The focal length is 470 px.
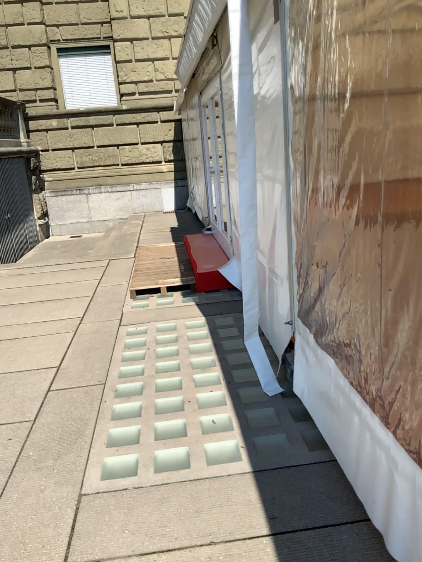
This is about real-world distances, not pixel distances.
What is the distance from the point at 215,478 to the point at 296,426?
1.98 ft

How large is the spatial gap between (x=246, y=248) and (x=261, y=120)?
2.79 feet

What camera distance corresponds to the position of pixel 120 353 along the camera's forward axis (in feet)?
12.4

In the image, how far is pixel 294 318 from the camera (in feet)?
9.48

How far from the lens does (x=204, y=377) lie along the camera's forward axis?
3254mm

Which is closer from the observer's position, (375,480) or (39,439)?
(375,480)

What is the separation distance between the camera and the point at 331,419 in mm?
2193

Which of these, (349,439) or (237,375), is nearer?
(349,439)

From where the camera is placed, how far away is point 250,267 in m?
2.98

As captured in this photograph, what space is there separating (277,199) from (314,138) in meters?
0.44

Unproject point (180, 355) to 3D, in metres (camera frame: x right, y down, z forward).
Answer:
(-0.23, 0.63, 3.64)

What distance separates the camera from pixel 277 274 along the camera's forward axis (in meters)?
2.92

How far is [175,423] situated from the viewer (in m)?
2.74

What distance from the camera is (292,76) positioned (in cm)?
255

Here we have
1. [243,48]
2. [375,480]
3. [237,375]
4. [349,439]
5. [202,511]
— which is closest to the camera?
[375,480]

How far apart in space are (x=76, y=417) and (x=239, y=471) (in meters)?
1.14

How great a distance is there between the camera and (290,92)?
258 cm

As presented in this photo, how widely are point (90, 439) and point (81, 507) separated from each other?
0.54 m

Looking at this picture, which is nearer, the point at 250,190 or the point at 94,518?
the point at 94,518

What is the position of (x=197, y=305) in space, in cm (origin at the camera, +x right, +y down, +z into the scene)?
(-13, 31, 479)

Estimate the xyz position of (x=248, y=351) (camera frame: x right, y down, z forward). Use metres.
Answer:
(0.26, 0.51, 3.11)

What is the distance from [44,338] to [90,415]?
1522mm

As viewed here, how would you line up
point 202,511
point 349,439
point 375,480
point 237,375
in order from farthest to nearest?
point 237,375 > point 202,511 > point 349,439 > point 375,480
